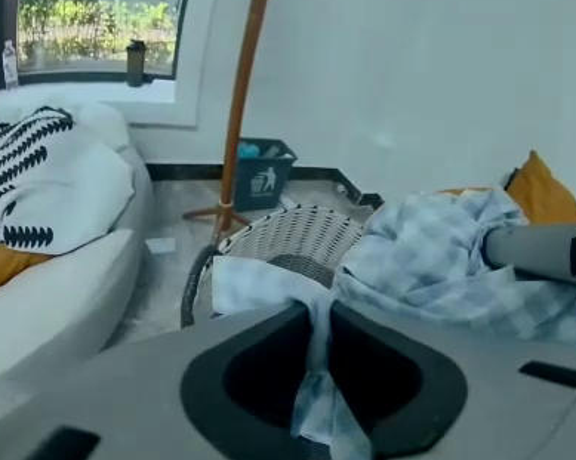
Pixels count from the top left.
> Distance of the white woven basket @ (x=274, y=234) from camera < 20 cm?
no
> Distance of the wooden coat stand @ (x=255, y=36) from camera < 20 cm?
no
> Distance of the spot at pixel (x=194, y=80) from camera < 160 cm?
yes
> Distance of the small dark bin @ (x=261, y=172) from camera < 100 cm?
yes
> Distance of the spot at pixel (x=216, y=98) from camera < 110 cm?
yes
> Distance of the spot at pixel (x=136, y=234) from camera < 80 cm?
yes
